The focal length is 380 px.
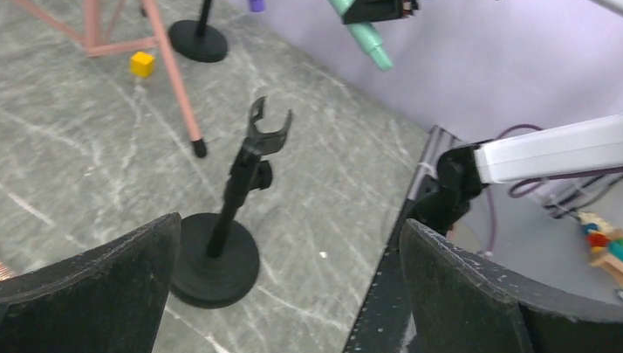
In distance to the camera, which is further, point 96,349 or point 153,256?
point 153,256

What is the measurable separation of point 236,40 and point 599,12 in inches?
24.80

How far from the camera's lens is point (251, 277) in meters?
0.42

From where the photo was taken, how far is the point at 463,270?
93 millimetres

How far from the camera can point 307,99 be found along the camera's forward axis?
2.333 feet

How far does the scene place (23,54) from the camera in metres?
0.51

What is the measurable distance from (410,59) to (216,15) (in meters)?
0.41

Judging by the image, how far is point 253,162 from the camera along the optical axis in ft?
1.02

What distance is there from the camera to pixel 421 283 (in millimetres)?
122

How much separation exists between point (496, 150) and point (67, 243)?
0.51 m

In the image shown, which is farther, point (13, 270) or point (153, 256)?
point (13, 270)

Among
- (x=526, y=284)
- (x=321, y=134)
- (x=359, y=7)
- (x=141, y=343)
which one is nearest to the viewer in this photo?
(x=526, y=284)

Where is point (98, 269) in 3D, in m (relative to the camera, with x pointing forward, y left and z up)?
(0.090, 0.052, -0.023)

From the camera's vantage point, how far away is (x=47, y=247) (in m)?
0.37

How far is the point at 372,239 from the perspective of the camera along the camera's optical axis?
0.55m

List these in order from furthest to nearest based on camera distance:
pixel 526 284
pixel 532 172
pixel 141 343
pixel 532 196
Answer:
pixel 532 196 > pixel 532 172 > pixel 141 343 > pixel 526 284

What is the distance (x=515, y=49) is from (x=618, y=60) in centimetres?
15.9

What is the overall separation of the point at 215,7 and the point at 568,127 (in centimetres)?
68.5

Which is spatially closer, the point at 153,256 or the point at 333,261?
the point at 153,256

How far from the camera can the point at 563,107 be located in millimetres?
716

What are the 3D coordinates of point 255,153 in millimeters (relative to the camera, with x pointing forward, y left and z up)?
(306, 46, 19)

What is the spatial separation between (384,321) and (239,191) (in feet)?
0.87

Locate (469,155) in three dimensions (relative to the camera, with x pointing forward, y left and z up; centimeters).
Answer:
(51.5, -21.5, 2.9)
